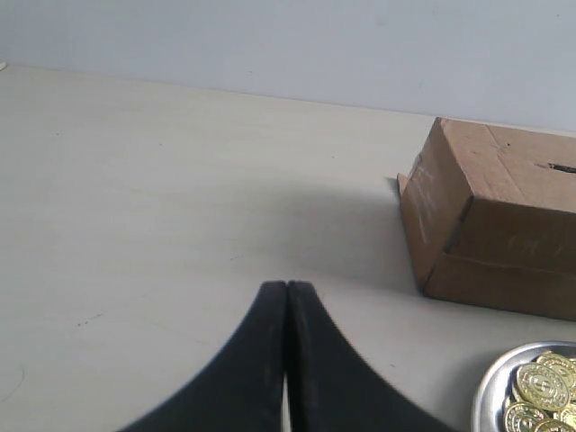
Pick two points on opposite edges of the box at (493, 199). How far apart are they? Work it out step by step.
Real size ≈ 16.1 cm
Opposite edges: (478, 305), (504, 128)
Size in the image = √((504 - 478)² + (305 - 128)²) = 179 px
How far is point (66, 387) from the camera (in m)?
0.272
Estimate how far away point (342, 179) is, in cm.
50.5
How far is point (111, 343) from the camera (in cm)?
30.0
